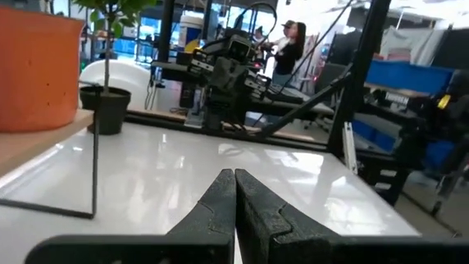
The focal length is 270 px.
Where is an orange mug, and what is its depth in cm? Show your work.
Position in the image: (22, 63)
Endpoints: (16, 131), (24, 11)
Span in pixels = √((24 − 16)² + (131 − 11)²) = 120 px
Real span ≈ 9.5 cm
Distance = focal length × real span / span in pixels = 270 × 9.5 / 120 = 21.4 cm
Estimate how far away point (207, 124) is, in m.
0.788
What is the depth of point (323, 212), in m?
0.464
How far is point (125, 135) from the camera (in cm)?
67.1
